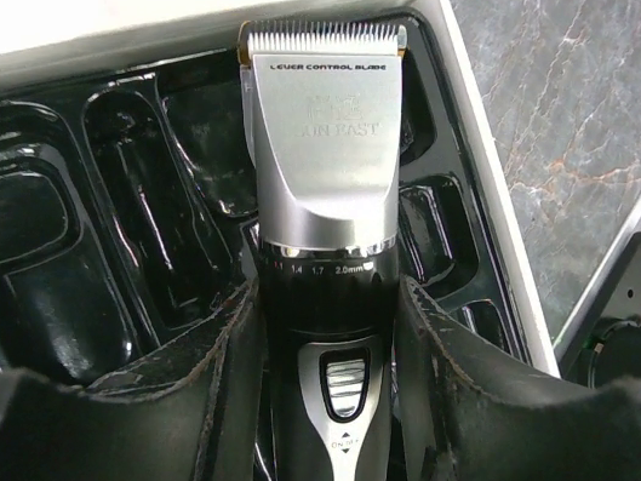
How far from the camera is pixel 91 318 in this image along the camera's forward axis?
6.66 inches

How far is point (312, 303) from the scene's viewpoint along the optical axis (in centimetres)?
12.7

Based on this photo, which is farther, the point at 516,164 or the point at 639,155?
the point at 639,155

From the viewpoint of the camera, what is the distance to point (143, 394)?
6.7 cm

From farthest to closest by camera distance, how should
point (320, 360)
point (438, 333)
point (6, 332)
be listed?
point (6, 332), point (320, 360), point (438, 333)

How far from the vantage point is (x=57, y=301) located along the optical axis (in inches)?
6.65

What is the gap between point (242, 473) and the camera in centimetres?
10.9

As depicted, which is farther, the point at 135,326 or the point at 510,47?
the point at 510,47

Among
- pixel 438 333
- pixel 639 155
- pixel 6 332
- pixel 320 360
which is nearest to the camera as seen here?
pixel 438 333

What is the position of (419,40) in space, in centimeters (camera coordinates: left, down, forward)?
(-4.2, -8.5, 19.9)

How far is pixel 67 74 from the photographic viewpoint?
0.500 feet

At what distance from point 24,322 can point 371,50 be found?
0.14m

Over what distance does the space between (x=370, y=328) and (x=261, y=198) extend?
0.05 m

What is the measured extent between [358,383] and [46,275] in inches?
4.60

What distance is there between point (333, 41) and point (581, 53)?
270 mm

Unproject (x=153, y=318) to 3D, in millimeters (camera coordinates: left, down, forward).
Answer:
(57, 26, 165)

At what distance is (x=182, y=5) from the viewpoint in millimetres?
154

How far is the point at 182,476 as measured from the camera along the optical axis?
0.07m

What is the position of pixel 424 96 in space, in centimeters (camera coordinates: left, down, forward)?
(-4.5, -6.2, 20.2)

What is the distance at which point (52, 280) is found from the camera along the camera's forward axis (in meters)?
0.17

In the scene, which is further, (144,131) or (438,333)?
(144,131)

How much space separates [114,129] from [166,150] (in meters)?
0.02

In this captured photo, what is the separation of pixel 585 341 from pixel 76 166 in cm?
30.4
